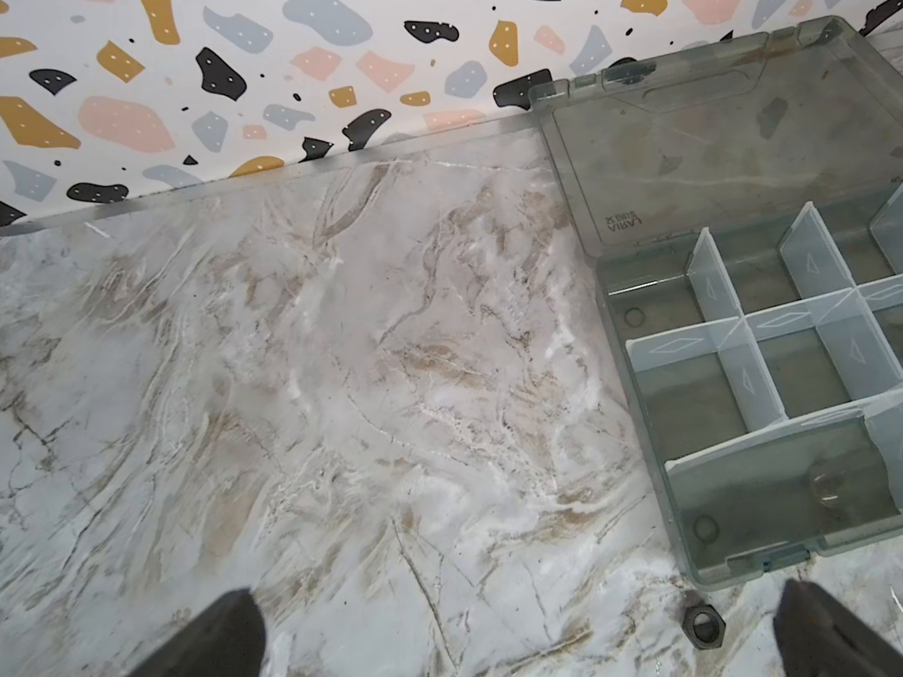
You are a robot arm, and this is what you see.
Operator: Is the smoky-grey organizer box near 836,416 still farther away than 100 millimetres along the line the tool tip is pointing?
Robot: Yes
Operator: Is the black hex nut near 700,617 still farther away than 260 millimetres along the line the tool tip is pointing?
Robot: No
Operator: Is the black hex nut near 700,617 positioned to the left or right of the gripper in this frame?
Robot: Right
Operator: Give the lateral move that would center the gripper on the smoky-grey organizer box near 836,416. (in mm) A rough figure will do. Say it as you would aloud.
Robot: Right one hundred ninety-four millimetres
